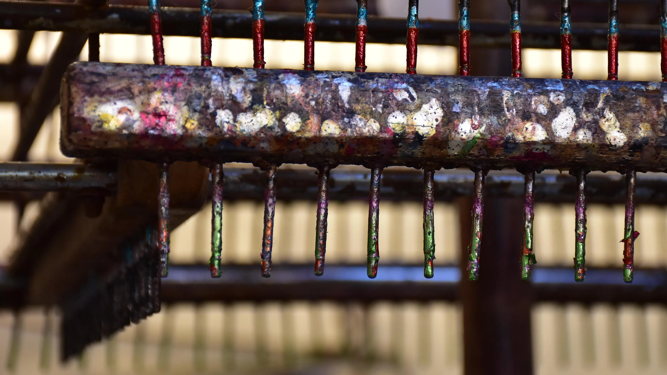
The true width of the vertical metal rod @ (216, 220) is 0.6 cm.
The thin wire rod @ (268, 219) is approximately 0.6 cm in width.
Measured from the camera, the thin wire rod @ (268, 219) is 73.2 cm away.
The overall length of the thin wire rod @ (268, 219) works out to 6.2 cm.
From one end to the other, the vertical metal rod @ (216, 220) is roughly 6.2 cm.
